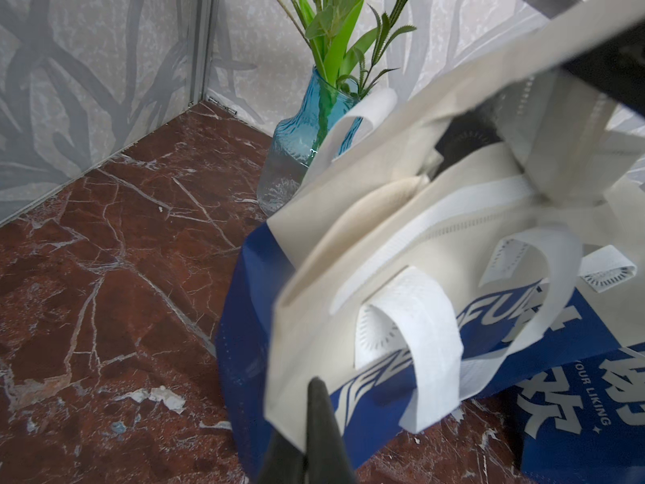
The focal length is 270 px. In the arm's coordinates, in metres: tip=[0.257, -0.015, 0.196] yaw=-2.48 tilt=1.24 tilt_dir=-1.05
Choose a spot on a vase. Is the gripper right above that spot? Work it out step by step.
Vase: at (302, 132)
Where the gripper would land: (219, 461)
Offset right in the picture ≈ 0.018 m
Offset up in the picture ≈ 0.309 m
Picture right, in the arm's axes = (cos(yaw), sin(yaw)) = (cos(-2.48), sin(-2.48)) = (-0.789, -0.614)
Picture up, in the arm's axes = (-sin(yaw), cos(yaw)) = (0.614, -0.789)
Move = offset right × picture right + offset up × picture up = 0.018 × (-0.789, -0.614) + 0.309 × (0.614, -0.789) = (0.176, -0.255) m
Goal = tip + move = (0.257, -0.015) + (0.176, -0.255) = (0.433, -0.270) m
Length of the move = √(0.176² + (-0.255)²) = 0.310 m
Lined up (within 0.02 m)? 0.310 ≥ 0.02, so no
